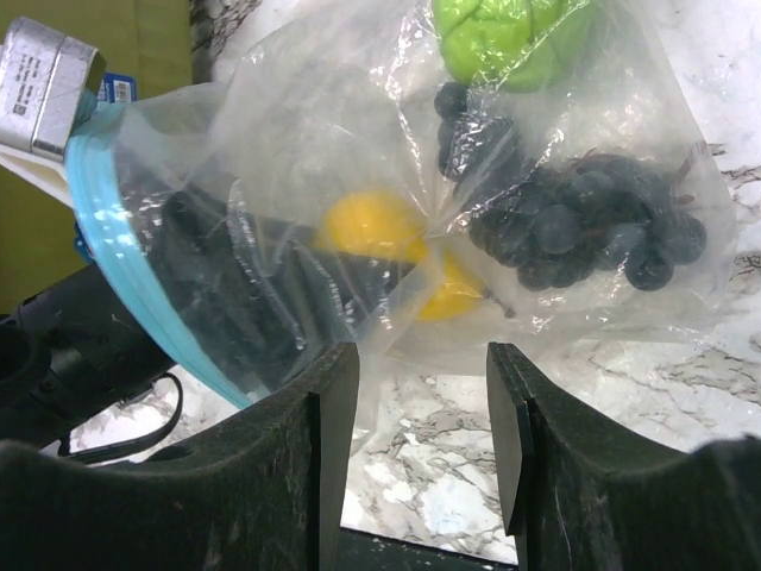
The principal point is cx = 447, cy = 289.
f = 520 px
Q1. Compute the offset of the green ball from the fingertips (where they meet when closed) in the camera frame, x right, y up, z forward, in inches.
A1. (1.2, 4.5, 1.9)

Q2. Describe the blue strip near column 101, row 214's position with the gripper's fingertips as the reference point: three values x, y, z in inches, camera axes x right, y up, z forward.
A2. (-4.2, 1.7, 0.7)

